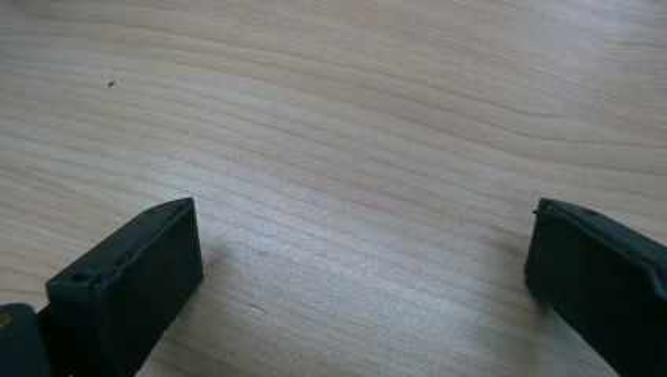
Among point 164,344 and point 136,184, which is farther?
point 136,184

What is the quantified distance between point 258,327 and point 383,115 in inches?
3.12

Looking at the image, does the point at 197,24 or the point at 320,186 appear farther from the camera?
the point at 197,24

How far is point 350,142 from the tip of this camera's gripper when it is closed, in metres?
0.023

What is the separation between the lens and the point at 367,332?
9.0 centimetres

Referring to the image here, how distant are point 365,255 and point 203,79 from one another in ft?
0.294

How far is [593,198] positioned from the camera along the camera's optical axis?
0.106 m

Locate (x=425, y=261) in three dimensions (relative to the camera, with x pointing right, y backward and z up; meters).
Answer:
(0.027, -0.098, -0.021)

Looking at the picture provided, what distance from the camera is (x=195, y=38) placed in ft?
0.457

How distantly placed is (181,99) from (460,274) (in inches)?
4.38

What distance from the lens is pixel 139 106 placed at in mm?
124

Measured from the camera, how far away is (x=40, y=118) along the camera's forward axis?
0.121 m

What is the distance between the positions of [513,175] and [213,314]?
0.100 m

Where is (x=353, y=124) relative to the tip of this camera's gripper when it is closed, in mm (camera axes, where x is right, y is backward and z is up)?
(-2, -7, 29)

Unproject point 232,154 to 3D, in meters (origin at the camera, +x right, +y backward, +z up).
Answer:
(-0.034, -0.114, 0.011)

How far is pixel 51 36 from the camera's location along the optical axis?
0.460 feet

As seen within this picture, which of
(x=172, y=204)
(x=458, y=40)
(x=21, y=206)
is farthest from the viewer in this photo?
(x=458, y=40)

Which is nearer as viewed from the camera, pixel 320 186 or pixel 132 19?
pixel 320 186

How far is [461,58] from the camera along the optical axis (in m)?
0.133

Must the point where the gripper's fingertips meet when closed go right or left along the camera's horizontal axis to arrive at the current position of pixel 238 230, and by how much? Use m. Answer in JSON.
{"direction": "left", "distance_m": 0.037}

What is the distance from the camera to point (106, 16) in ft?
0.478

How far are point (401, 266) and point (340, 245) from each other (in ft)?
0.060

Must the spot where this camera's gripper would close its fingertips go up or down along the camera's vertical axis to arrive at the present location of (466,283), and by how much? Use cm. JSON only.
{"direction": "down", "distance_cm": 2.0}

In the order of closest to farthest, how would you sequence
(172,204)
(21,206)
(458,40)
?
1. (172,204)
2. (21,206)
3. (458,40)

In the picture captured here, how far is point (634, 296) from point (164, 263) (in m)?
0.085

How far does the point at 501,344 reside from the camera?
88 millimetres

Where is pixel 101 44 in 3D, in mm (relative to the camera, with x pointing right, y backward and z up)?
(-94, -138, 58)
